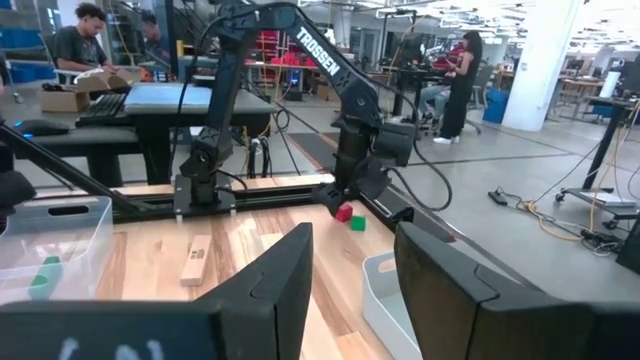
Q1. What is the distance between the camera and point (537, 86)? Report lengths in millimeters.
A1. 5083

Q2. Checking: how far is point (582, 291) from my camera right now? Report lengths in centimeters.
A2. 190.4

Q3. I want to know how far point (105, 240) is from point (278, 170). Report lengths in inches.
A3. 102.9

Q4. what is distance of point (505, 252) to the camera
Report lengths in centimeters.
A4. 223.0

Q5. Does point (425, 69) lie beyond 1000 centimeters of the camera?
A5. No.

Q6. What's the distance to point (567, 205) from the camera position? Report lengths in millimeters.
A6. 3040

